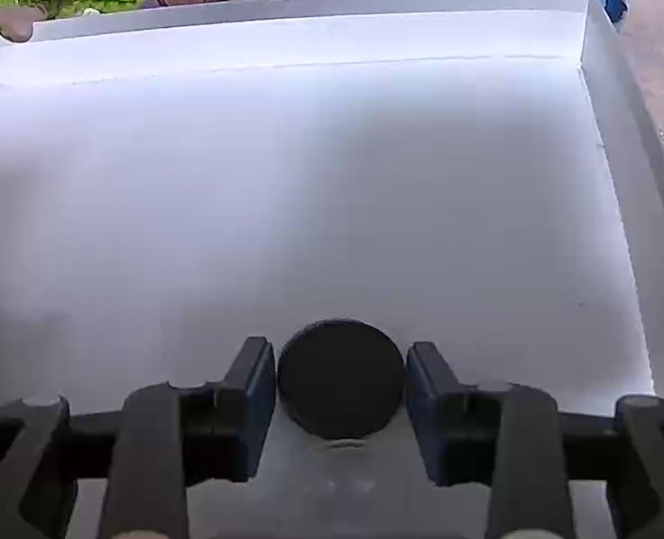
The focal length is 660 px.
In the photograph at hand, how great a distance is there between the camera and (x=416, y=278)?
19.7cm

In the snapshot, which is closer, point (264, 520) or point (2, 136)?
point (264, 520)

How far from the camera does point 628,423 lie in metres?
0.081

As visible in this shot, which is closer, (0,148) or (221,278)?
(221,278)

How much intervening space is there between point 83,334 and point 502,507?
0.162 m

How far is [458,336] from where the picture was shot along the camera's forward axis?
0.604 feet

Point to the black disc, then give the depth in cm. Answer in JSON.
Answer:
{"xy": [340, 379], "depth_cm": 17.5}

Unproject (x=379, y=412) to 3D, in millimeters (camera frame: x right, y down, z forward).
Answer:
(12, 37, 169)

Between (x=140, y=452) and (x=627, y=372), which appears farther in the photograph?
(x=627, y=372)

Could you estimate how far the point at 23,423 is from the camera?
0.081 metres

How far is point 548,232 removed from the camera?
0.664ft

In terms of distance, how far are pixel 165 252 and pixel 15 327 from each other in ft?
0.186

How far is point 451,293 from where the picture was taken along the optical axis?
19.3 centimetres

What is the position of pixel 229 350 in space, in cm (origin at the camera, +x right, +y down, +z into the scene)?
(-2.9, 2.3, 19.0)

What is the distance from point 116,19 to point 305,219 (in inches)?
5.42

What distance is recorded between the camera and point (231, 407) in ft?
0.330

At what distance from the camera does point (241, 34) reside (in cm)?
26.1

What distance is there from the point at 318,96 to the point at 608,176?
0.112 metres
